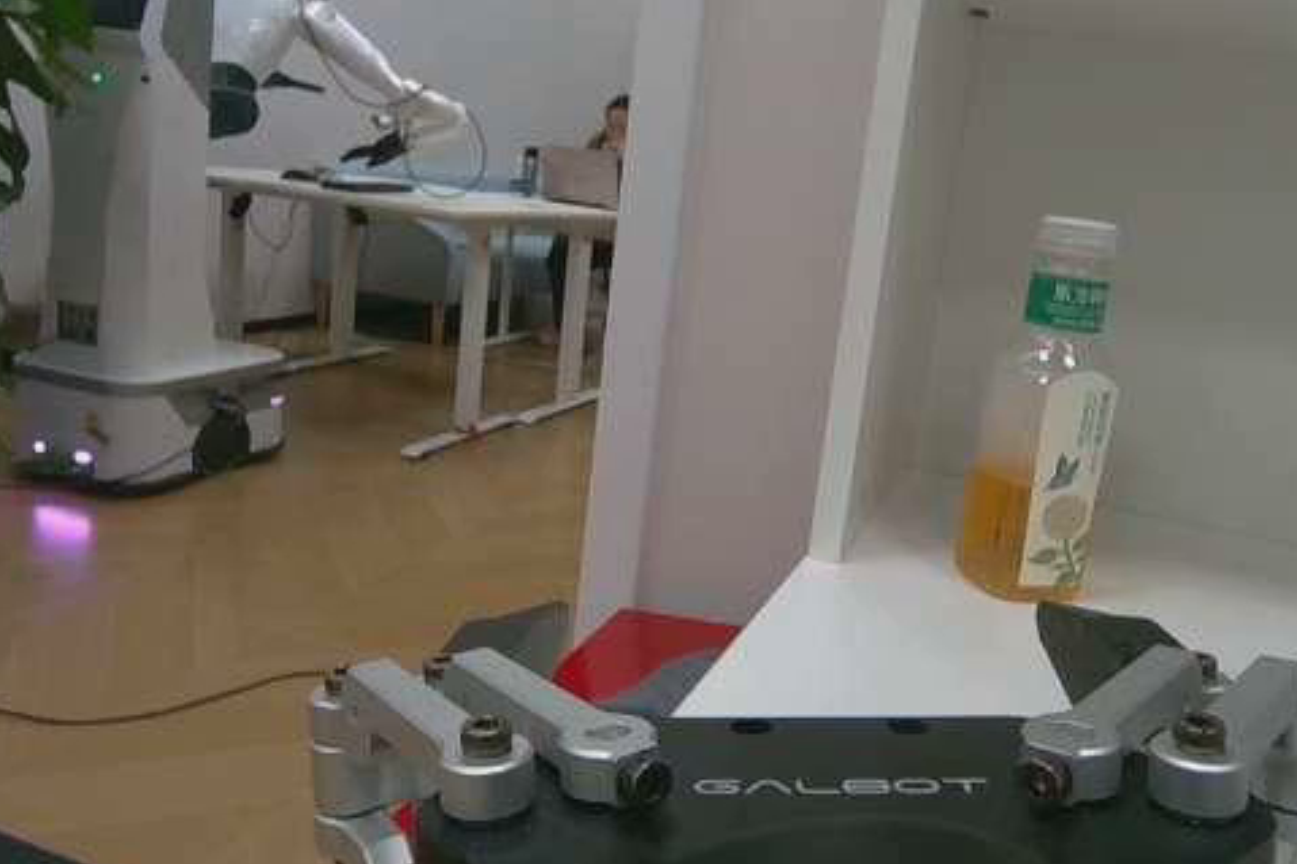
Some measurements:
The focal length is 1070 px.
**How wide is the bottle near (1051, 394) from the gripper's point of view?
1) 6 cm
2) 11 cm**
1

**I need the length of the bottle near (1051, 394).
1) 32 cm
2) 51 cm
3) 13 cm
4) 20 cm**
4

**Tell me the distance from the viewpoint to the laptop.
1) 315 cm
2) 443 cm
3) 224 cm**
2

